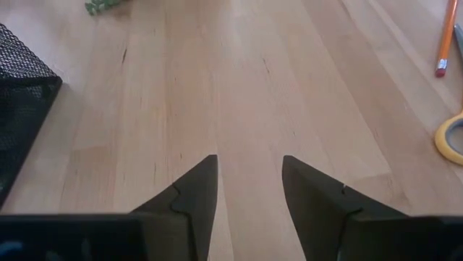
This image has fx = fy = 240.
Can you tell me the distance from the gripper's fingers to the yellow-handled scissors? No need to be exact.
My estimate: 19 centimetres.
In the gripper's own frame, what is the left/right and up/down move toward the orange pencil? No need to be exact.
The offset is 20 centimetres right and 3 centimetres up.
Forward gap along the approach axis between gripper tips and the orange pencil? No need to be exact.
15 centimetres ahead.
